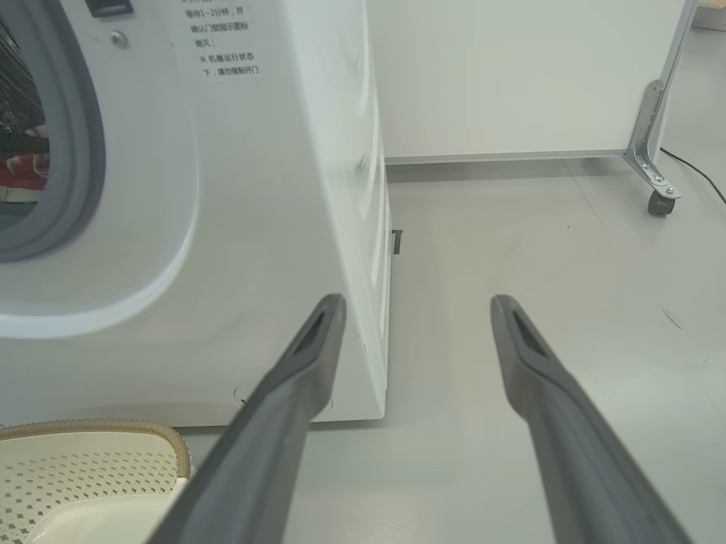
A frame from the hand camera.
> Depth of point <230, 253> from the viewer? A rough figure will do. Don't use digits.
Twenty-six centimetres.
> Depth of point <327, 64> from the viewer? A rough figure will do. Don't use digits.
Twenty-three centimetres.
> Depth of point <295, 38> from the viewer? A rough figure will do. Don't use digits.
Seventeen centimetres.
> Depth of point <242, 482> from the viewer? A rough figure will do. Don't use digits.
Six centimetres.
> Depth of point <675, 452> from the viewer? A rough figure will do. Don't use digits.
Thirty-nine centimetres.
